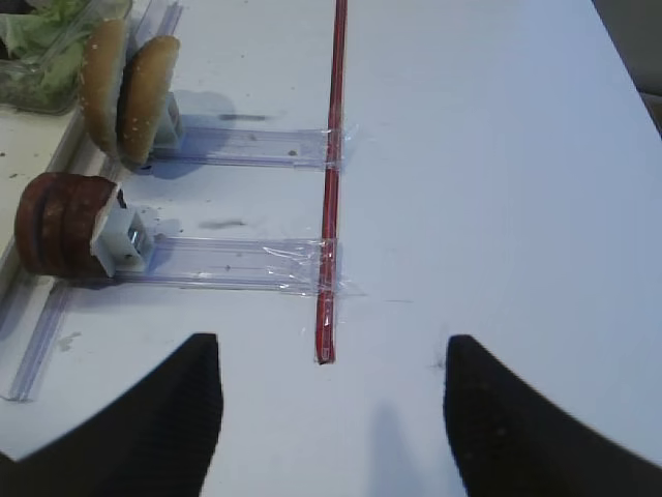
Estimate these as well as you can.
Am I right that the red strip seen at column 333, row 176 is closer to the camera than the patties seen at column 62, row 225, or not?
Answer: No.
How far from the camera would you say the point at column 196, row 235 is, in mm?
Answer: 304 mm.
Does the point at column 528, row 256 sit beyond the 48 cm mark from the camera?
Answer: No.
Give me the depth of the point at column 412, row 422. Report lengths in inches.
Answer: 9.5 in.
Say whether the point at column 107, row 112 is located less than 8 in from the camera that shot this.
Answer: No.
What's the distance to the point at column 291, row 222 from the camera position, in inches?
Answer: 12.3 in.
